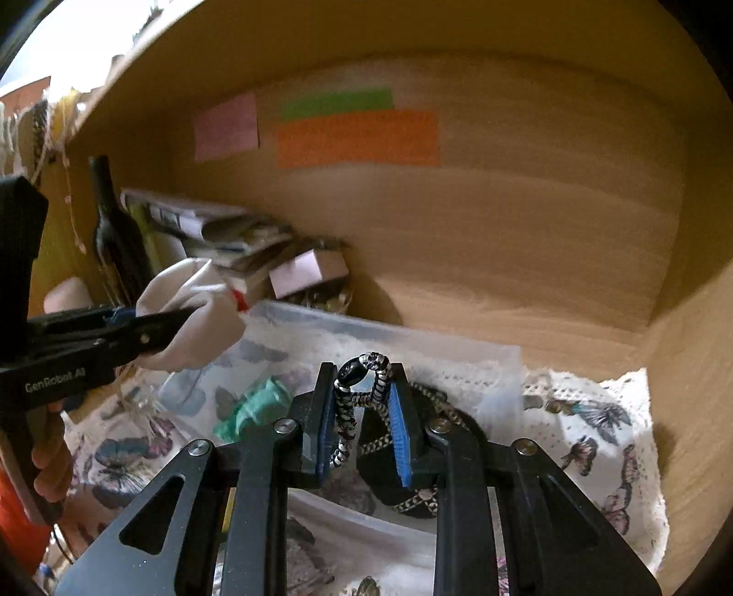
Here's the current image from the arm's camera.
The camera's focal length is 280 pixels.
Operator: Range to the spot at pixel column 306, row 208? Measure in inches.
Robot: 14.2in
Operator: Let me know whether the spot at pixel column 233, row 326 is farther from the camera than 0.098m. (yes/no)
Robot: yes
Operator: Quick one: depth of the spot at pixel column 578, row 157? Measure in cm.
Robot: 19.6cm
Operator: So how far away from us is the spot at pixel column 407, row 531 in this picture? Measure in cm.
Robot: 10.2cm
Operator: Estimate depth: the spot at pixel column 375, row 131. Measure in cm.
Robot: 27.3cm
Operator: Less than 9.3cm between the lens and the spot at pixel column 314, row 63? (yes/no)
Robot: no
